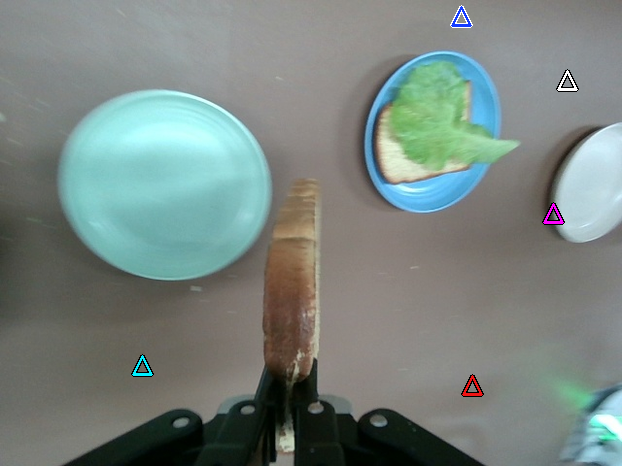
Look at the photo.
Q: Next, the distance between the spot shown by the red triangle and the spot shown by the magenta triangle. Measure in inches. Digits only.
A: 13.9
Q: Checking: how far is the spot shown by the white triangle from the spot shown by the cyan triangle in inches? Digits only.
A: 28.0
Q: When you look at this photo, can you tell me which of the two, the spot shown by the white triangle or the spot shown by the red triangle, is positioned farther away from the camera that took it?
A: spot shown by the red triangle
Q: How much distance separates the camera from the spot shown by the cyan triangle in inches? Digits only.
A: 18.5
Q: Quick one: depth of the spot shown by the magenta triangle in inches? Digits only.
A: 24.9
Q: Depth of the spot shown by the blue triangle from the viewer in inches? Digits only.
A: 18.1
